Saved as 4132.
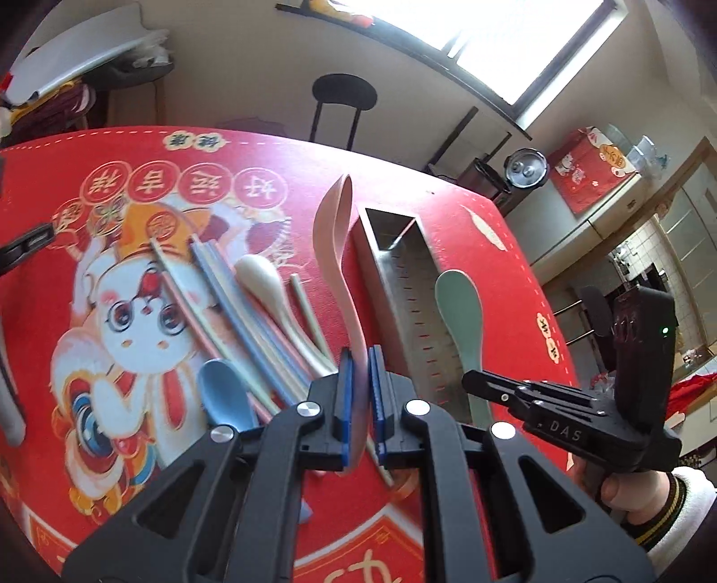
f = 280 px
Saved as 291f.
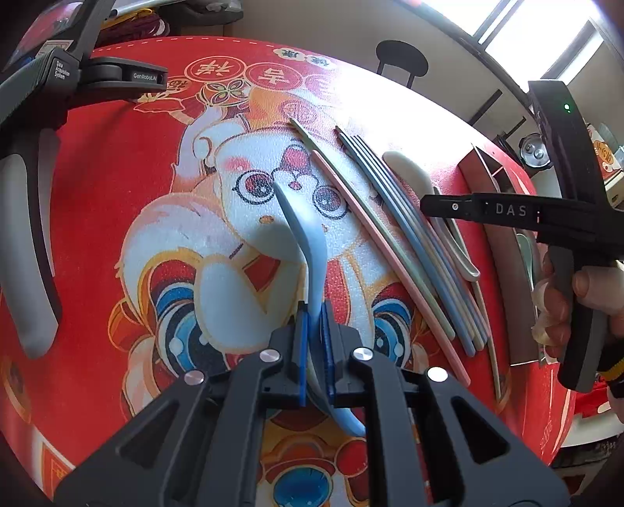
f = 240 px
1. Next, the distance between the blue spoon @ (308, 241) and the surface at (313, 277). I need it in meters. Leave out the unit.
0.017
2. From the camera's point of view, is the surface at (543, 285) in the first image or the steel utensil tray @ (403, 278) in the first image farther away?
surface at (543, 285) in the first image
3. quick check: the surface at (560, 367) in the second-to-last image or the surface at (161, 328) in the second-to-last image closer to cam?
surface at (161, 328) in the second-to-last image
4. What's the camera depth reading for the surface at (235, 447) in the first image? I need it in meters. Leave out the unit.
0.060
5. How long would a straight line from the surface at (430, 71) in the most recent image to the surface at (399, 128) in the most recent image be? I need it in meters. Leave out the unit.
1.068
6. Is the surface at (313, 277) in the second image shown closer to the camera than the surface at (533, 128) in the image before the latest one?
Yep.
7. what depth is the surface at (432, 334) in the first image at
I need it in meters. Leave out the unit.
0.327
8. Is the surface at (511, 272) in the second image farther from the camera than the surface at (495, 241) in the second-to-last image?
Nope.
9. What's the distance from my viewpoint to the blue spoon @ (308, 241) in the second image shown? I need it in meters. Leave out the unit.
0.111
